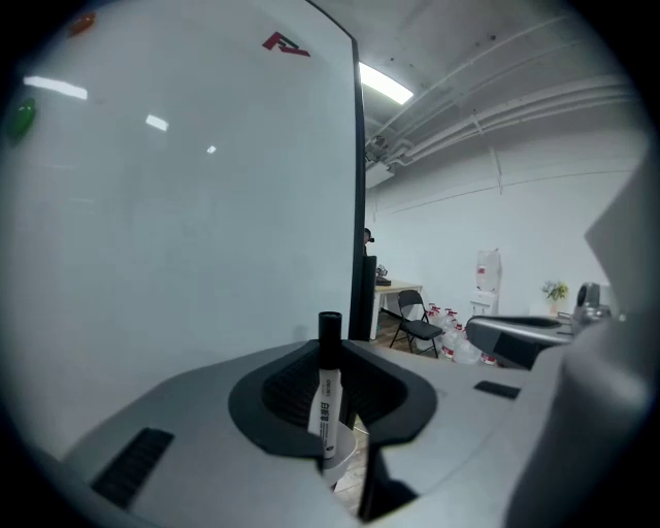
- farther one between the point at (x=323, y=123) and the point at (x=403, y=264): point at (x=403, y=264)
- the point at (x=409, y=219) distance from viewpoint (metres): 2.72
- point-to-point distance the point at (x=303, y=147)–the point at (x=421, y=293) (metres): 2.89
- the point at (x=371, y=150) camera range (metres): 2.60
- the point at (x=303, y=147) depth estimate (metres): 0.12
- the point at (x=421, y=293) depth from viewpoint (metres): 2.43
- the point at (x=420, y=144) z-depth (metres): 1.71
